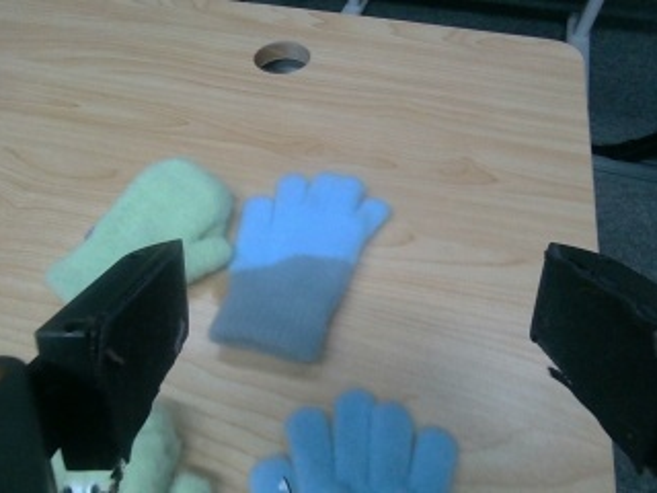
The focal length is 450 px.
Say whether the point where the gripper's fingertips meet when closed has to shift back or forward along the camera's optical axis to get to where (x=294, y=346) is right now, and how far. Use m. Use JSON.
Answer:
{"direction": "forward", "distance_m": 0.102}

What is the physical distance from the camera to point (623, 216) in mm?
1059

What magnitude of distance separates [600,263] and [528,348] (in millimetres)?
166

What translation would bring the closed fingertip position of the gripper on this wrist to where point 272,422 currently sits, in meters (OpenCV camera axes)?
(-0.032, 0.075, 0.098)

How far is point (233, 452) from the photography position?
0.665ft

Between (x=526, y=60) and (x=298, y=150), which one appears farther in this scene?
(x=526, y=60)

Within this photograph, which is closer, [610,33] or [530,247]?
[530,247]

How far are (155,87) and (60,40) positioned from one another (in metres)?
0.132

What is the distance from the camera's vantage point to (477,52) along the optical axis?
38.7 centimetres

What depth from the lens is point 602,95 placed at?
131.2 cm

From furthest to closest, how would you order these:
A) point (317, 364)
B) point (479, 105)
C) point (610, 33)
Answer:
1. point (610, 33)
2. point (479, 105)
3. point (317, 364)

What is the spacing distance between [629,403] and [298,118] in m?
0.304

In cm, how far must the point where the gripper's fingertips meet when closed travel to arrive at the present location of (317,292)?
12.4

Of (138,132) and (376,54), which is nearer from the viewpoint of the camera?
(138,132)

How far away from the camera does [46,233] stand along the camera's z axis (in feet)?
0.911

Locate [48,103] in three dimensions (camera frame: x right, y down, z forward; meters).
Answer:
(-0.229, -0.117, 0.355)

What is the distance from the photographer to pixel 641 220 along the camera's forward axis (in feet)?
3.458

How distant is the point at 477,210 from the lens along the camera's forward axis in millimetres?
285

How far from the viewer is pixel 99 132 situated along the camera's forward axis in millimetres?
333

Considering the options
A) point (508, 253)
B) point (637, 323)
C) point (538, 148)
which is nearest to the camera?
point (637, 323)

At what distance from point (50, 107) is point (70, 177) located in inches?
3.54

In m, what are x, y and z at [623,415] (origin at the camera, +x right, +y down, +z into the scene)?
(0.047, 0.027, 0.072)

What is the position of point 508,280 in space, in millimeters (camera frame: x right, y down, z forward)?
(102, 19, 255)

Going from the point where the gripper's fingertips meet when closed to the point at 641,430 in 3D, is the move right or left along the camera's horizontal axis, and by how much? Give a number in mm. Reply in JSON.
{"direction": "right", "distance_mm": 42}

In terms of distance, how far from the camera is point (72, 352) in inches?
2.38

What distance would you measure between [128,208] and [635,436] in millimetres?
261
